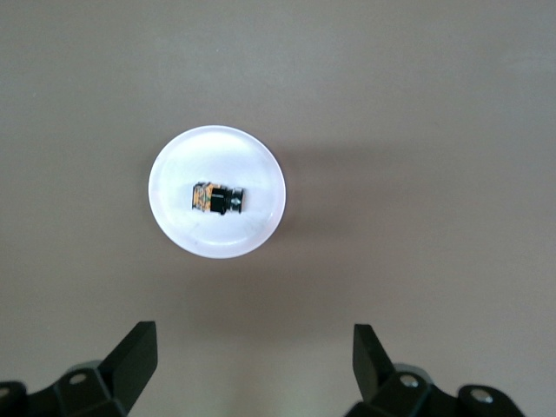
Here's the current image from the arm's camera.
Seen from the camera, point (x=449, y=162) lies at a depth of 18.8 inches.
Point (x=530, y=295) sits 21.4 inches from the camera.
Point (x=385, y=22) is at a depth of 16.6 inches.
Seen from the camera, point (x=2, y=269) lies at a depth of 19.3 inches.
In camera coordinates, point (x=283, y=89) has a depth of 17.3 inches.
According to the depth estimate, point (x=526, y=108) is 18.1 inches from the camera.
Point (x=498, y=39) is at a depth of 17.0 inches.
